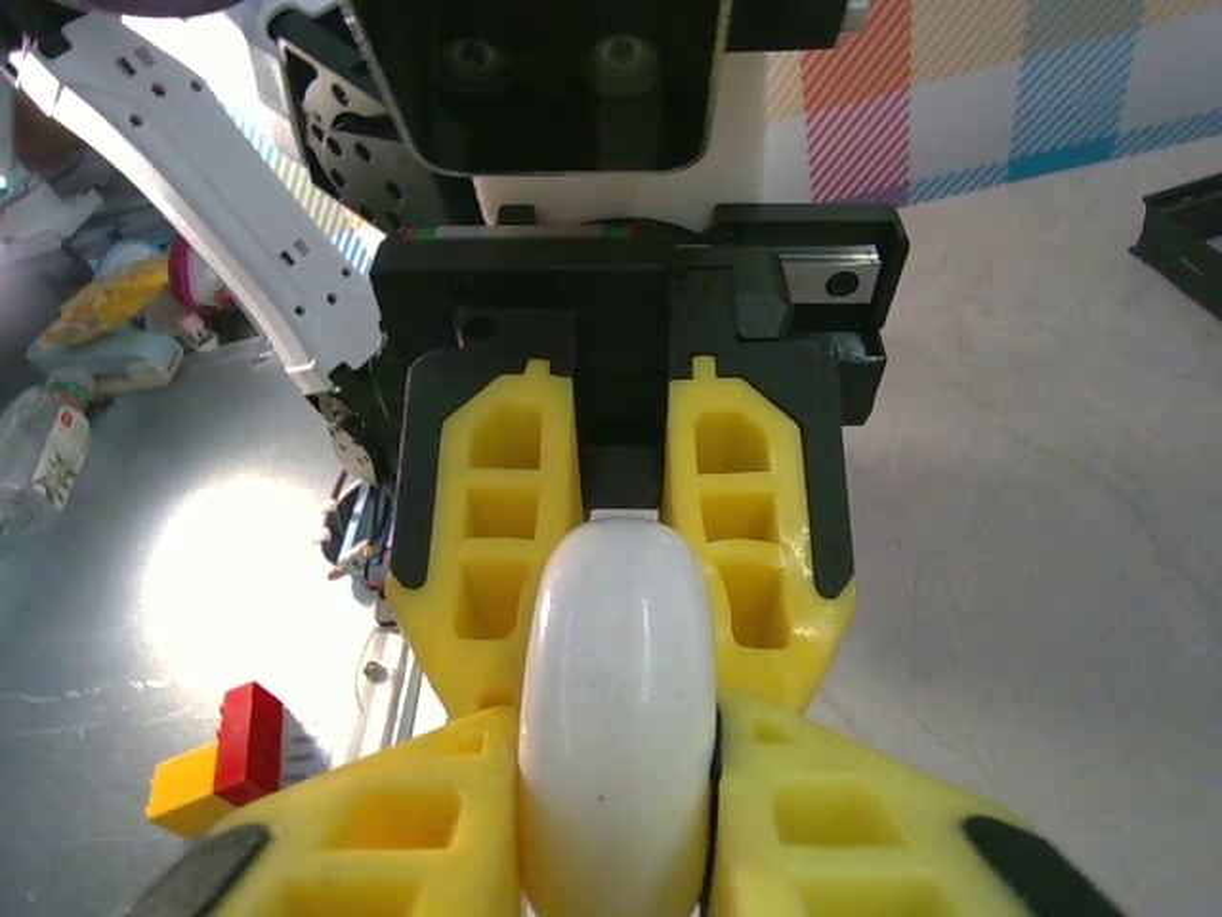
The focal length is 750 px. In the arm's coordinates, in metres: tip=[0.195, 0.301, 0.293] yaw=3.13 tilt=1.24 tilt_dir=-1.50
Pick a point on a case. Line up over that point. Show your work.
Case: at (615, 707)
Where the gripper would land: (614, 744)
Gap right in the image: about 0.006 m
Gap up in the image: about -0.007 m, after correcting for the viewing angle (in raw pixels, the point is above the landing spot)
Image right, in the arm's axes = (cos(yaw), sin(yaw)) = (cos(3.13), sin(3.13)) = (-1.000, 0.012)
Image up, in the arm's axes = (-sin(yaw), cos(yaw)) = (-0.012, -1.000)
Move = gap right * image right + gap up * image up = 0.006 * (-1.000, 0.012) + (-0.007) * (-0.012, -1.000) = (-0.006, 0.007) m
Target = tip + move = (0.195, 0.301) + (-0.006, 0.007) = (0.189, 0.308) m
Length of the move = sqrt((-0.006)^2 + 0.007^2) = 0.009 m
Lined up to begin with (within 0.02 m)? 0.009 < 0.02, so yes
